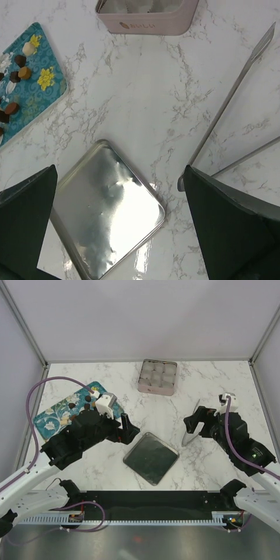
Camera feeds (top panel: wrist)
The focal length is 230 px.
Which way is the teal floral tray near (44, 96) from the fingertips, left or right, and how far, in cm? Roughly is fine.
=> My estimate is 18 centimeters to the left.
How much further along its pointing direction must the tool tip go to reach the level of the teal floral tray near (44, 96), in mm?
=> 339 millimeters along the approach axis.
